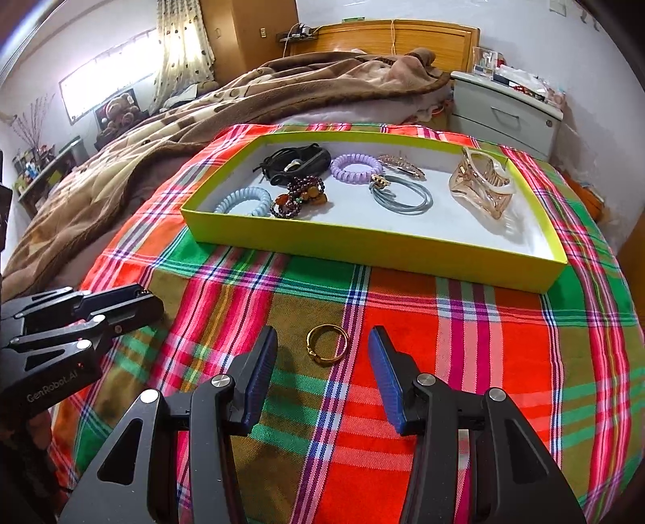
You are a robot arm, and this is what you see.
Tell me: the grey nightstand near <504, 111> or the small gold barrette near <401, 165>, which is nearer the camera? the small gold barrette
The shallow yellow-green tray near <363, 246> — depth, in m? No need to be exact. 0.14 m
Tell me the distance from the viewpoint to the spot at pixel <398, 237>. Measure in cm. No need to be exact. 12 cm
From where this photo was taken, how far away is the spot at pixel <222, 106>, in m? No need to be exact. 0.65 m
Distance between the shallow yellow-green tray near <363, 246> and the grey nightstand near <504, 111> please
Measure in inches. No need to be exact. 32 in
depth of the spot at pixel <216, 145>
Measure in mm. 340 mm
